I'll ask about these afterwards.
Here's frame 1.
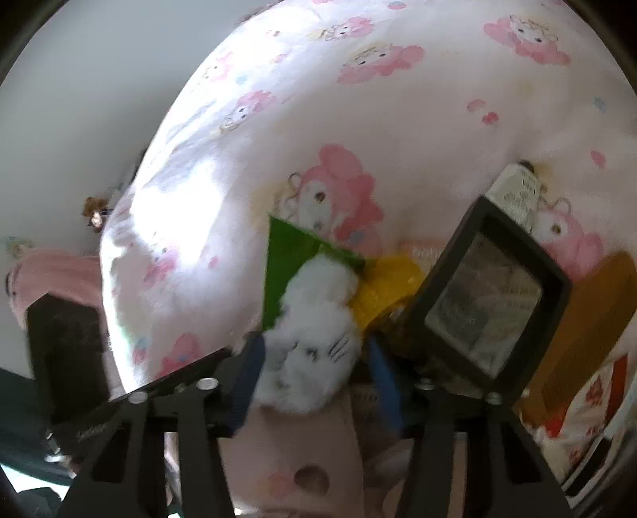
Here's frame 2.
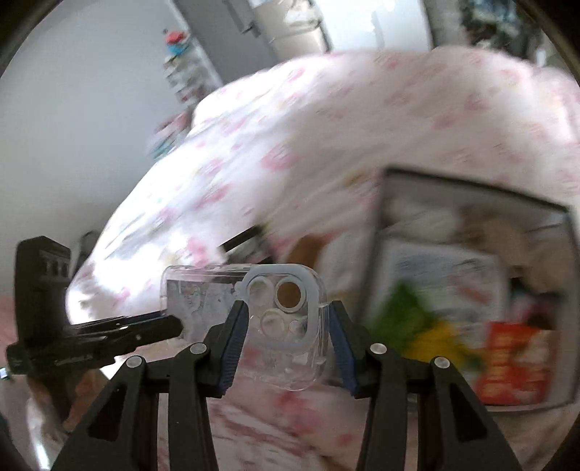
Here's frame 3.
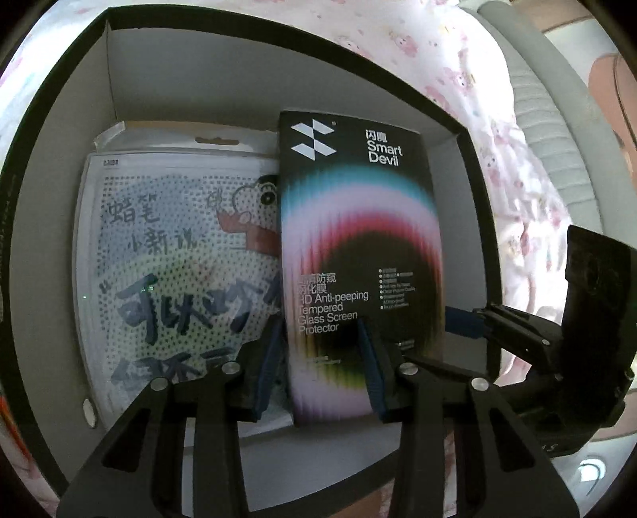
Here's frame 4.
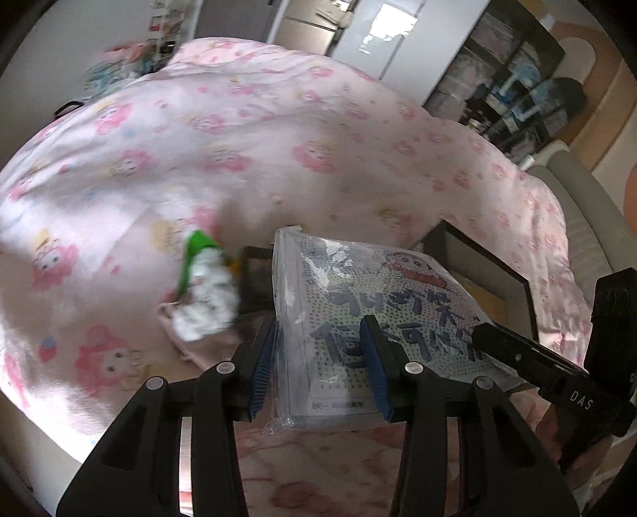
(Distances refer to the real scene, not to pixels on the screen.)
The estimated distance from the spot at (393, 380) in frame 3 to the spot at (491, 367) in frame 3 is 7.3 in.
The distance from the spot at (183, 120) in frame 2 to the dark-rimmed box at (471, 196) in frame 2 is 83.6 in.
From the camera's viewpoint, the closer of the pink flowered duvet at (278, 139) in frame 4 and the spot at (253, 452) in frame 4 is the spot at (253, 452) in frame 4.
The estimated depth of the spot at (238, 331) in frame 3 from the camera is 5.4 in.
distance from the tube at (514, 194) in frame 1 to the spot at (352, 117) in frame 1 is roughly 5.1 in
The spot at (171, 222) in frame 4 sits 10.1 in from the camera.
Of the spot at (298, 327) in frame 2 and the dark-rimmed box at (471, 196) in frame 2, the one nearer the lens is the spot at (298, 327) in frame 2.
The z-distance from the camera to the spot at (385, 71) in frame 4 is 50.5 in.
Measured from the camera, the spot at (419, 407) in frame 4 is 2.3 in away.
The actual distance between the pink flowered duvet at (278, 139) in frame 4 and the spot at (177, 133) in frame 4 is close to 7.3 in.
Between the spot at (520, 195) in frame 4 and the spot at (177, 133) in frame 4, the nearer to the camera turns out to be the spot at (177, 133) in frame 4.
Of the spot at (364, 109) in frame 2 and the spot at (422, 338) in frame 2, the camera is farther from the spot at (364, 109) in frame 2.
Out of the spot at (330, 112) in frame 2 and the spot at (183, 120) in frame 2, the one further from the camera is the spot at (183, 120) in frame 2.
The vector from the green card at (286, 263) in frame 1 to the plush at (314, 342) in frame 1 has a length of 1.9 in.
